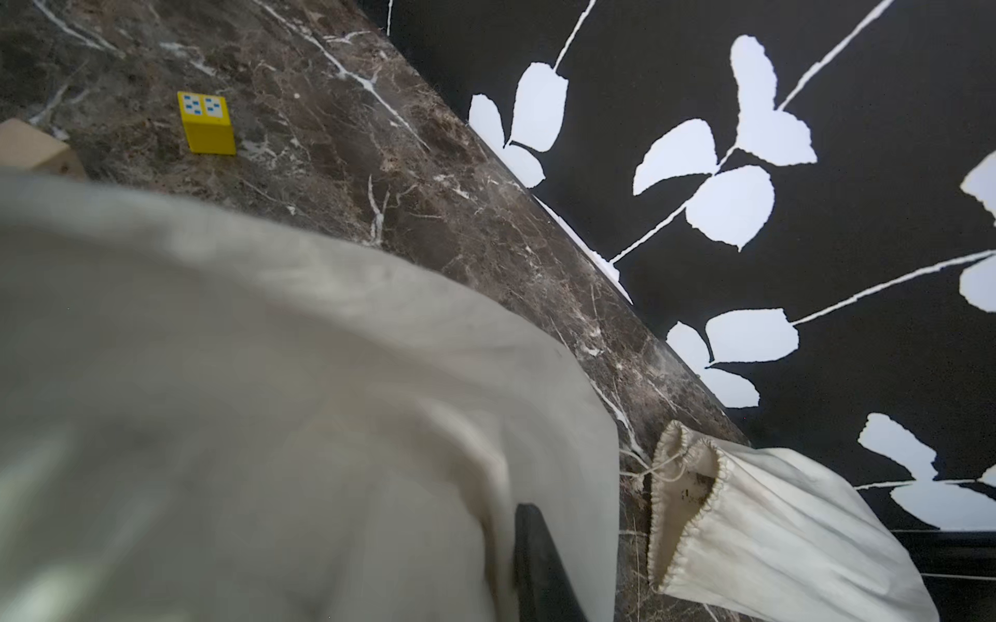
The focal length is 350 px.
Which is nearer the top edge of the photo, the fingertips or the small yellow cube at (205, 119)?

the small yellow cube at (205, 119)

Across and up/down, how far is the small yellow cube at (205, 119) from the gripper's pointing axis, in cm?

left: 21.8, up: 9.6

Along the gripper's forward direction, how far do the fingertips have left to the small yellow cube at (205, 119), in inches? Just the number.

9.1

